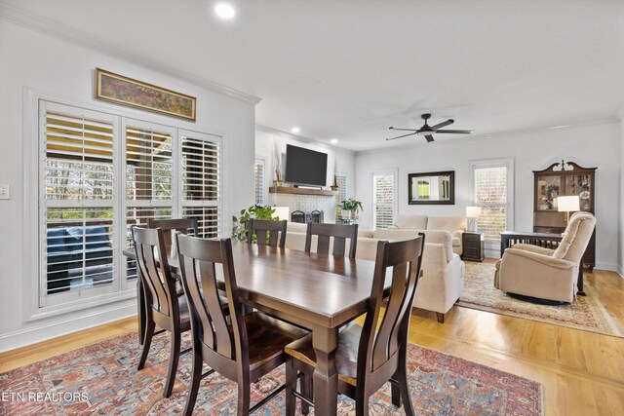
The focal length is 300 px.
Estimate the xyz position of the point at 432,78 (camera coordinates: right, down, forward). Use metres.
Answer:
(1.41, -1.52, 3.54)

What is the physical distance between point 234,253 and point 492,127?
5.65 metres

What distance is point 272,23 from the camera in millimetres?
2502

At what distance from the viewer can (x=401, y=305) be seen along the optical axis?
133 cm

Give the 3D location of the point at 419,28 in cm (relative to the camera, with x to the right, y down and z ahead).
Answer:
(91, -151, 254)

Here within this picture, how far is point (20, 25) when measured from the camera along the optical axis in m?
2.44

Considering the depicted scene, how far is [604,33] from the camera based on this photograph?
2586 millimetres

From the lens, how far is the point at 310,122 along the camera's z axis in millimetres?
5457

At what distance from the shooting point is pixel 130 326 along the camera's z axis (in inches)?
113

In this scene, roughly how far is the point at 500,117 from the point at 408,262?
196 inches

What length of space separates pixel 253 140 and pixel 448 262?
2.94 m

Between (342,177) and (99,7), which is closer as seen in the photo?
(99,7)

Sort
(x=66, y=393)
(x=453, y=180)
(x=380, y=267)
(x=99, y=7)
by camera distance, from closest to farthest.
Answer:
(x=380, y=267)
(x=66, y=393)
(x=99, y=7)
(x=453, y=180)

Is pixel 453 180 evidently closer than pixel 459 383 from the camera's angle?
No

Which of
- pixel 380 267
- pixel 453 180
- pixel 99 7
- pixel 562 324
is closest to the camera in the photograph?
pixel 380 267

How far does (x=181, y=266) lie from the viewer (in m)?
1.41

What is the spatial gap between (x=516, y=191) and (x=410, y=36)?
4868 millimetres

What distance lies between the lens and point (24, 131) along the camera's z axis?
2.46 metres

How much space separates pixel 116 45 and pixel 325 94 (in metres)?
2.37

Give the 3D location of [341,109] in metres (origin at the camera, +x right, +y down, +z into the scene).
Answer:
(0.47, -1.54, 4.73)

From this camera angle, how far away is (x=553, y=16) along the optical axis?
2.35 meters

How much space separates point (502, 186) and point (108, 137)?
678 centimetres

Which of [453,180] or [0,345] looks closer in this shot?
[0,345]
